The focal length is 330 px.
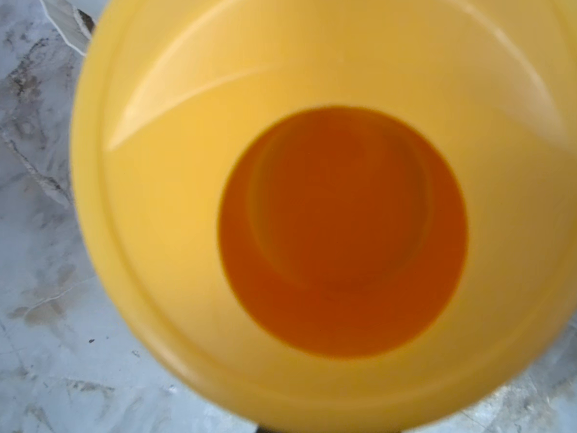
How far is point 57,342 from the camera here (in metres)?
0.23

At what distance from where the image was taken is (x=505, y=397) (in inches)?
5.76

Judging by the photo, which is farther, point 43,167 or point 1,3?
point 1,3

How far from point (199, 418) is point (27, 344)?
0.13m

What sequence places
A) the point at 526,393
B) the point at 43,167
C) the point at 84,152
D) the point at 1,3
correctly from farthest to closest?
the point at 1,3
the point at 43,167
the point at 526,393
the point at 84,152

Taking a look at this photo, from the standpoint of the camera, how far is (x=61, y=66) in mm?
242

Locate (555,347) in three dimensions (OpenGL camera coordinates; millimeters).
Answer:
(127, -58, -140)

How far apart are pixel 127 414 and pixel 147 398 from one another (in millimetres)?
16

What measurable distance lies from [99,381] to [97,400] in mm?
11

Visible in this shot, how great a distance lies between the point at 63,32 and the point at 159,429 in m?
0.23

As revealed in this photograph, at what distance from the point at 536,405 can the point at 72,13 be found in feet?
1.15

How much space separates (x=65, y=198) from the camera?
0.23 meters

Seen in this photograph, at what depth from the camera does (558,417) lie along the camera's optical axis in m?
0.14

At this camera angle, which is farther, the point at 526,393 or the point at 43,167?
the point at 43,167

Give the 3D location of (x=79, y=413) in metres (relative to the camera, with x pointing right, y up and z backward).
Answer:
(-0.126, -0.112, -0.221)

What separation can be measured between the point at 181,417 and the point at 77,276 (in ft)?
0.35

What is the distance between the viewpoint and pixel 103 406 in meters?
0.22

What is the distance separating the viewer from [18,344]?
23.9 centimetres

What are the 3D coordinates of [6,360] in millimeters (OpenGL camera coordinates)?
(-181, -87, -241)

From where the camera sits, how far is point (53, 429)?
226 millimetres

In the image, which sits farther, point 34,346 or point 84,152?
point 34,346

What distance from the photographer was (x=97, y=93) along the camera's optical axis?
6.1 centimetres

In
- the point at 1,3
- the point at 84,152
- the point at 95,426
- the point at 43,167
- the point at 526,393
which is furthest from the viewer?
the point at 1,3
